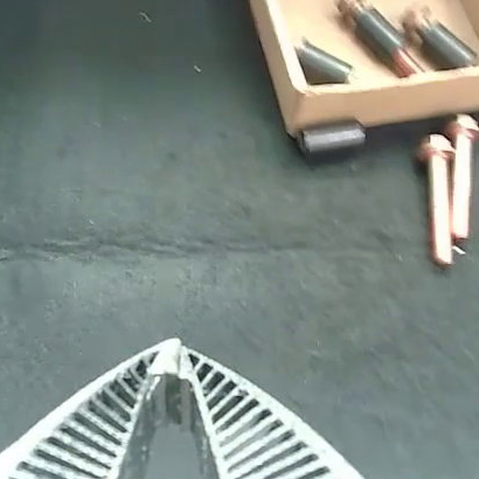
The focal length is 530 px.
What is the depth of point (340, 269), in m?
0.288
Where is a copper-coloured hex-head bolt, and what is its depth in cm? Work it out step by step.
Pixel: (435, 151)
Endpoints: (434, 258), (435, 134)
Size in the image = sqrt((435 - 434)^2 + (258 - 134)^2) = 124 px
Actual size: about 7.1 cm
Distance from the camera = focal length * actual size / size in the image = 530 * 7.1 / 124 = 30.3 cm
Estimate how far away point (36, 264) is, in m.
0.284
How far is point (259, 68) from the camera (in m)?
0.328
